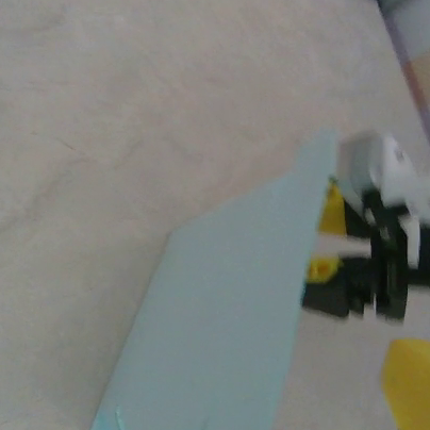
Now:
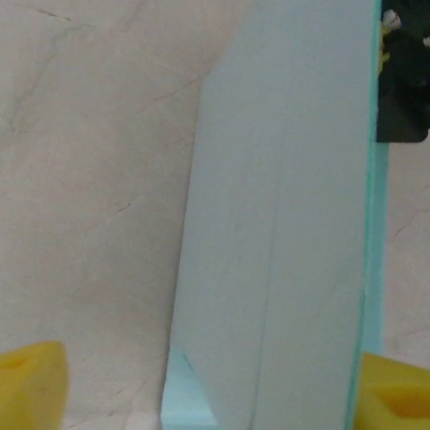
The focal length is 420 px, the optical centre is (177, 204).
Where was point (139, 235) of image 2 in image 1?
[99, 310]
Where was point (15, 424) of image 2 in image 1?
on the gripper
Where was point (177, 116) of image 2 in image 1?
[140, 232]
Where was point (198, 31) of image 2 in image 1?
[164, 179]
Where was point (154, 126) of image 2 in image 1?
[124, 235]
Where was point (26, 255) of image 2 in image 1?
[14, 308]
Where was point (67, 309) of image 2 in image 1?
[35, 356]
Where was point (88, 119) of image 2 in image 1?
[81, 221]
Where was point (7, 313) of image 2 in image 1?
out of view
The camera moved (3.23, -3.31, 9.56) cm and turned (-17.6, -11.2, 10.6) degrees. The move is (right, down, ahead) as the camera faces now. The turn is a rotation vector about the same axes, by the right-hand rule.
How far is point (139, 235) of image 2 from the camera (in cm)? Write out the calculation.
Same point in image 1: (99, 310)
Lens distortion: small
With the camera's turn undone = (99, 310) rotated by (17.6, 11.2, -10.6) degrees = (191, 183)
Parallax in x = 191 − 139 = 52 px
Pixels from centre = 191 − 177 = 14 px
Depth = (focal length × move right − pixels from centre × move ahead) / parallax = (420 × 3.23 − 14 × 9.56) / 52 = (1356.6 − 133.84) / 52 = 1222.76 / 52 = 23.5 cm
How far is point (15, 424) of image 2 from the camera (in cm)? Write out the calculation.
Same point in image 1: it moves with the camera, so can't triangulate
Depth by eye ≈ 6.7 cm
